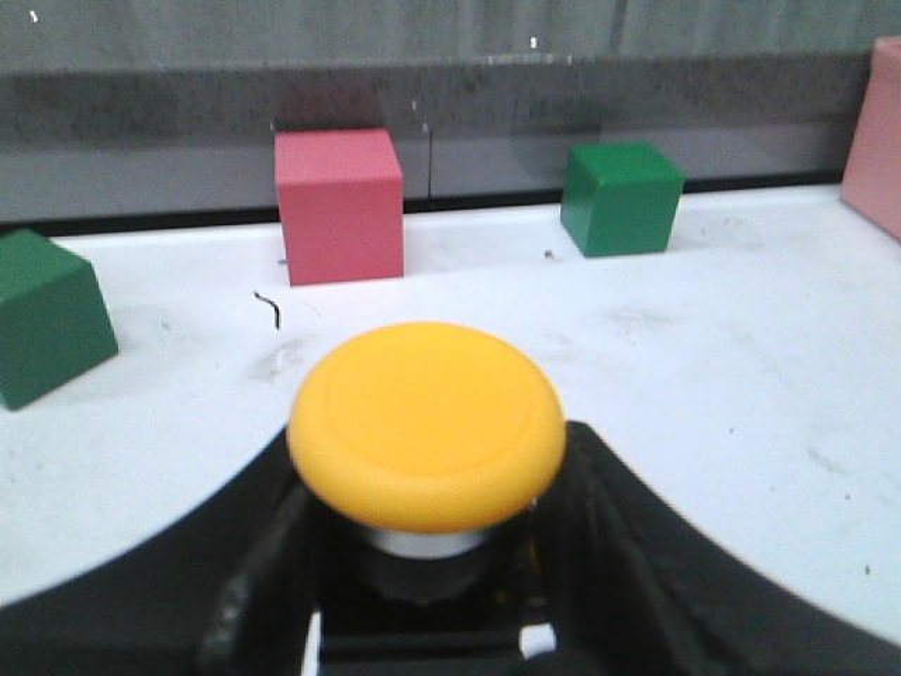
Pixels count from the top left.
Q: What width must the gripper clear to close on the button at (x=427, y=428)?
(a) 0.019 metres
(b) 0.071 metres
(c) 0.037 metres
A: (c) 0.037 metres
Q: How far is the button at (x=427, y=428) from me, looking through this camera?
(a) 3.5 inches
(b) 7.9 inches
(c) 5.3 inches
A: (a) 3.5 inches
